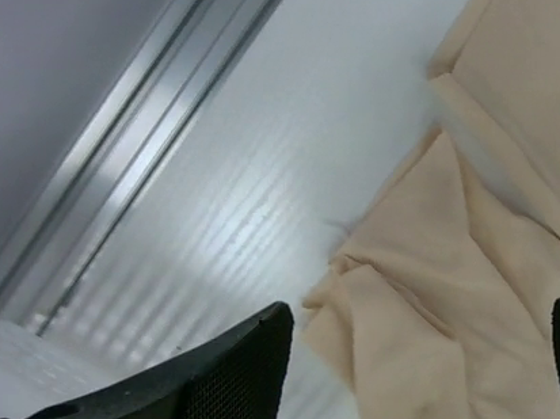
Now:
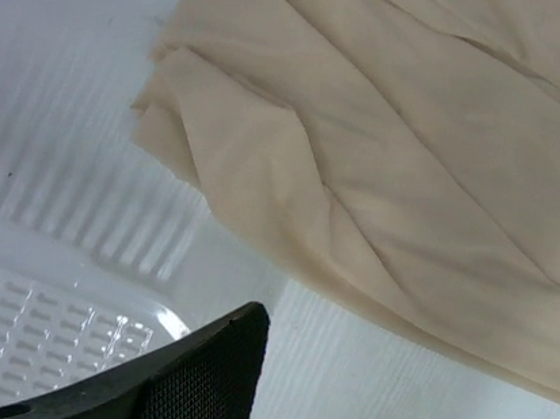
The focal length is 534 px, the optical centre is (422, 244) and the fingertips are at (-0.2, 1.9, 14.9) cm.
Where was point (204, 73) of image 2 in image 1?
[380, 290]
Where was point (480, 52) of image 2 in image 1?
out of view
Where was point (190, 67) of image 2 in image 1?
[370, 282]
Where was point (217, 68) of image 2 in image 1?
[393, 286]
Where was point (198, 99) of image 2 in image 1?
[371, 313]
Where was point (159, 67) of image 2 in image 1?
[341, 277]
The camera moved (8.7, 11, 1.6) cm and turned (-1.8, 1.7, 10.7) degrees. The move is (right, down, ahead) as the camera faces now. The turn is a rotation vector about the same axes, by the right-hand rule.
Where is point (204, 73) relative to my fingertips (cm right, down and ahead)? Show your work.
Match in image 1: (380, 290)
Lens distortion: small
Without the rotation = (380, 290) rotated by (1.8, -1.7, -10.7) degrees = (372, 282)
Shift in y = 282 - 73 = 209 px
Pixels from centre = 282 - 244 = 38 px
Depth = (focal length · move down - pixels from centre · move ahead) / shift = (534 · 11 - 38 · 1.6) / 209 = (5874 - 60.8) / 209 = 5813.2 / 209 = 27.8 cm
Right of the camera ≈ -11.5 cm
Down from the camera ≈ -9.0 cm
Offset = (right, down, depth) - fingertips = (-11.5, -9.0, 27.8) - (-0.2, 1.9, 14.9) = (-11.3, -10.9, 12.9) cm
Between the fingers? no
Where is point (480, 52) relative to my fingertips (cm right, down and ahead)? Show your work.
Match in image 1: out of view, so can't triangulate
Estimated depth ≈ 31.1 cm
Right of the camera = (x - centre x) · depth / focal length = (480 - 422) · 31.1 / 534 = 3.4 cm
Down from the camera = (y - centre y) · depth / focal length = (52 - 244) · 31.1 / 534 = -11.2 cm
Offset = (right, down, depth) - fingertips = (3.4, -11.2, 31.1) - (-0.2, 1.9, 14.9) = (3.6, -13.1, 16.2) cm
Between the fingers? no
